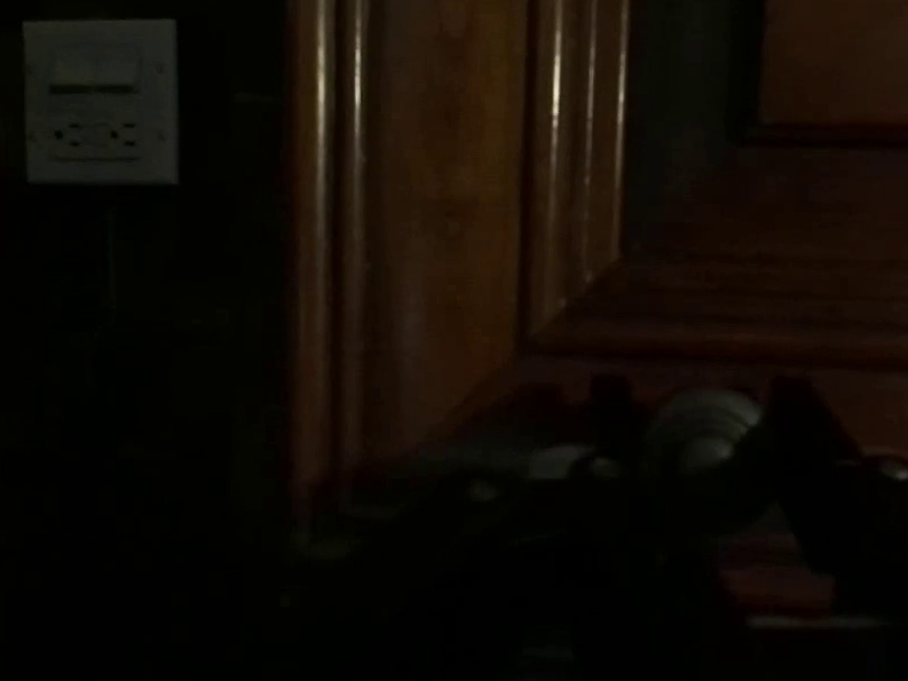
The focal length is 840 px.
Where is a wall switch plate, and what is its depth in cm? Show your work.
Position in the image: (102, 108)
Edges: (101, 21), (101, 183)
Size in the image = 183 − 21 = 162 px
Physical size ≈ 11.2 cm
Depth = focal length × physical size / size in the image = 840 × 11.2 / 162 = 58.1 cm
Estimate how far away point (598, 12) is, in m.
0.18
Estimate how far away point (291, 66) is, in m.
0.18
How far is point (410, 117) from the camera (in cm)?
18.1
